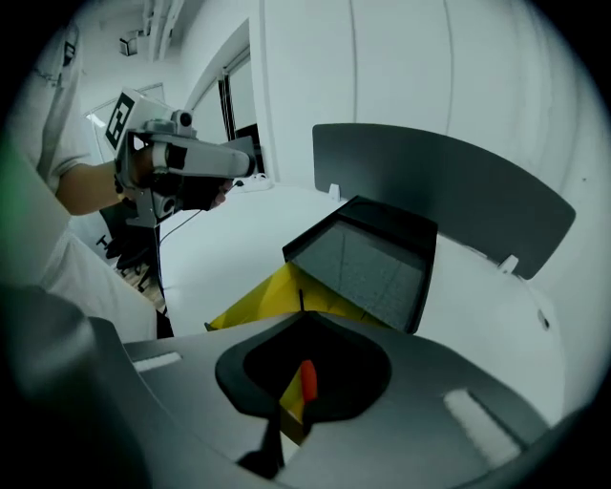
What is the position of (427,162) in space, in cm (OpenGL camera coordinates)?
(29.2, 18.9, -26.2)

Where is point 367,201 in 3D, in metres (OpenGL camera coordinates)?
(0.146, 0.094, -0.325)

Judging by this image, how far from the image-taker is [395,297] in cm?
16.3

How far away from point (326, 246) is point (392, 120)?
1.532 feet

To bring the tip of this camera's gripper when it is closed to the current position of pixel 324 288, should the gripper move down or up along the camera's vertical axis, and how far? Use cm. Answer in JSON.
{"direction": "down", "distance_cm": 3.0}

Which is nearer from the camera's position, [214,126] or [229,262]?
[229,262]

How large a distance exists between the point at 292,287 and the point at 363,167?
0.39m

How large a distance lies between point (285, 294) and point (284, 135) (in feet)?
2.46

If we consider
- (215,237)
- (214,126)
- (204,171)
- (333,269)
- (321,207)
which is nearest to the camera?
(204,171)

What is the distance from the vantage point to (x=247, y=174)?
0.412 ft

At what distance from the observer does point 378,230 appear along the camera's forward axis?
9.84 inches

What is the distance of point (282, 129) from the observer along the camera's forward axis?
621 millimetres

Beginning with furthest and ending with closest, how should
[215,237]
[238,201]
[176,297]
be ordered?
[238,201], [215,237], [176,297]

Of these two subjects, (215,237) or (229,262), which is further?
(215,237)

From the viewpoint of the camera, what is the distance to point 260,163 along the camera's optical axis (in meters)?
0.83

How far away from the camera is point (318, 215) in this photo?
1.452ft

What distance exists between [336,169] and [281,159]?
43.0 cm

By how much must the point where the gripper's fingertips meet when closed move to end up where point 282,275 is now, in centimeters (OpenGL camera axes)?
(-3.4, -0.5, -13.2)

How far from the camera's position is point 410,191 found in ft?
1.09

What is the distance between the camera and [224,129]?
1.19 m

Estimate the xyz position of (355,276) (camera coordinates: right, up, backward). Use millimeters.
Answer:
(70, -50, -196)

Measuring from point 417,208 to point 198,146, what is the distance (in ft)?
1.56

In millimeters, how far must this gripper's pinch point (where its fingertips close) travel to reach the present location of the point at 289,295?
139

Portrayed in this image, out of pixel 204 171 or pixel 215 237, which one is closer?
pixel 204 171

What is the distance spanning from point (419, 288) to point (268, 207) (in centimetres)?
49.0

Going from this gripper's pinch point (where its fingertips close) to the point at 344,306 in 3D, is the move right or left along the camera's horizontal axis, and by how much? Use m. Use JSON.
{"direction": "right", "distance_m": 0.068}

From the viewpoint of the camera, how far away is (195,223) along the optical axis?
461mm
